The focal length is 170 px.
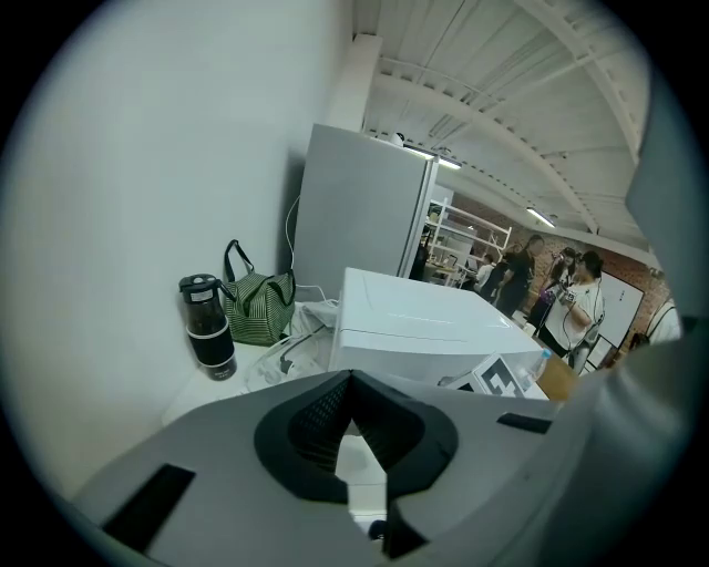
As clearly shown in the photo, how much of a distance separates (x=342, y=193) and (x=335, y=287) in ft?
1.390

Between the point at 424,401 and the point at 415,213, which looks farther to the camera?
the point at 415,213

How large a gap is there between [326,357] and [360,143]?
79.8 centimetres

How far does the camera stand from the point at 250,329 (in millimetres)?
399

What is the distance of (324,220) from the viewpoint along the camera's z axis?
2.251 feet

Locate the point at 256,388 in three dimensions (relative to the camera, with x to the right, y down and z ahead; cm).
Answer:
(-21.9, 24.0, 30.0)

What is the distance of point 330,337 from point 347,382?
418 mm

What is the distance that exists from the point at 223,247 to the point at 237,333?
9.45 inches

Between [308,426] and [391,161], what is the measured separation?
0.815 metres

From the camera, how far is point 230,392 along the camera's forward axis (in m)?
0.271

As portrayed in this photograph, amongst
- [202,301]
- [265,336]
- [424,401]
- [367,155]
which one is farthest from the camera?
[367,155]

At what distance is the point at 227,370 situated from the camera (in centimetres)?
29.3

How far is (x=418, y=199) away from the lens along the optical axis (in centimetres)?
68.0

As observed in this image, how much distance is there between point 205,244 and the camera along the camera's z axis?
0.310m

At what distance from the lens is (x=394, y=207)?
0.687 m

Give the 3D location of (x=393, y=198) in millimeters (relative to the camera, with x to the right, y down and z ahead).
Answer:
(166, -354, 673)

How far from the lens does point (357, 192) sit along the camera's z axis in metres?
0.655

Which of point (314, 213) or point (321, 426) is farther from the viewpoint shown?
point (314, 213)

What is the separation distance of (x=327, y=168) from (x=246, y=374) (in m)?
0.757

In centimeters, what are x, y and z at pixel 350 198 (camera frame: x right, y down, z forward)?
(-2.1, -34.4, 66.4)

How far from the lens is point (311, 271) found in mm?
756

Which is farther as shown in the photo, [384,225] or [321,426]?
[384,225]

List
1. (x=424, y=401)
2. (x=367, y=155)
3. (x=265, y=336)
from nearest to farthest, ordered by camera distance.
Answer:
(x=424, y=401)
(x=265, y=336)
(x=367, y=155)
